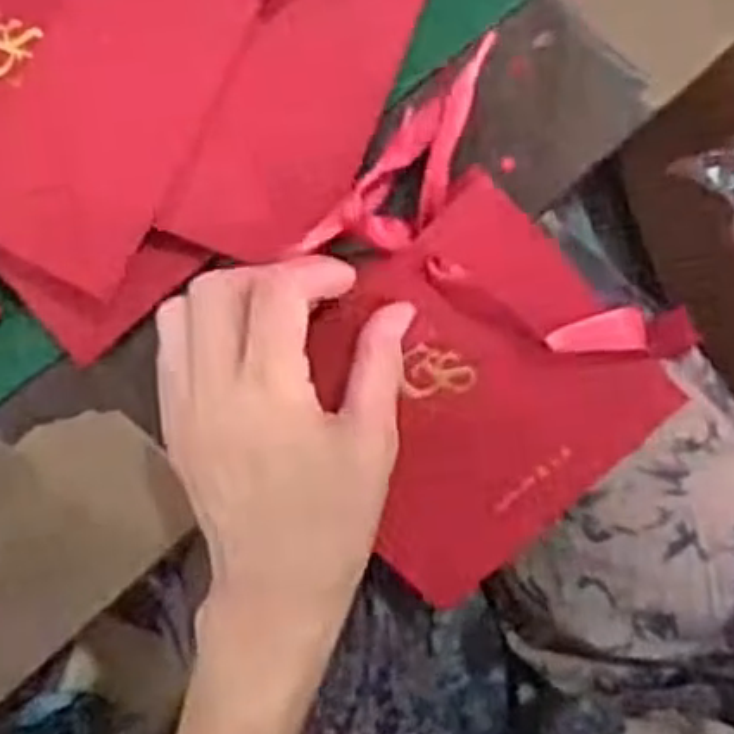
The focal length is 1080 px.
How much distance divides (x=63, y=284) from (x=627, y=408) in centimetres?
23.6

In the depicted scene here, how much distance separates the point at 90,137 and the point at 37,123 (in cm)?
2.3

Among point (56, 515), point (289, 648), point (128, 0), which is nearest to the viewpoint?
point (289, 648)

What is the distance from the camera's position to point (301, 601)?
0.371 metres

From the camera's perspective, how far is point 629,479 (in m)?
0.480

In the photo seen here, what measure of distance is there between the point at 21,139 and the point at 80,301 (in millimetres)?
69

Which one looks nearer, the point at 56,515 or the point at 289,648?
the point at 289,648

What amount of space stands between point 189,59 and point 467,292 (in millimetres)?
141

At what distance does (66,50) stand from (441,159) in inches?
6.16

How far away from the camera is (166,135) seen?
0.411 m

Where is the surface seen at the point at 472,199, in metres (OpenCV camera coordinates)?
(0.041, -0.066, 0.415)

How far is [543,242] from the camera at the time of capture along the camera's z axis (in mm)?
424

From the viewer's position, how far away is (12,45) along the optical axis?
16.46 inches

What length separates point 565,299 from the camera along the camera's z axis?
427 millimetres

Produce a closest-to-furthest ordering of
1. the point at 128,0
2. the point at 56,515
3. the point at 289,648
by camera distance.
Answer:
the point at 289,648 → the point at 128,0 → the point at 56,515

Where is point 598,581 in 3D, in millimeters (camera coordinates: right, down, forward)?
(102, 92, 500)

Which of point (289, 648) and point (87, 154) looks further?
point (87, 154)

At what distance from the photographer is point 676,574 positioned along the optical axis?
488 millimetres

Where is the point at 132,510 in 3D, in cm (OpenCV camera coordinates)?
(-9.9, 5.8, 46.6)

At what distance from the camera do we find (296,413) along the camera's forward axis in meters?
0.368

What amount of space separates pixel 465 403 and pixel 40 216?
0.185 meters

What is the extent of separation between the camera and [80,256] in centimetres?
41.9
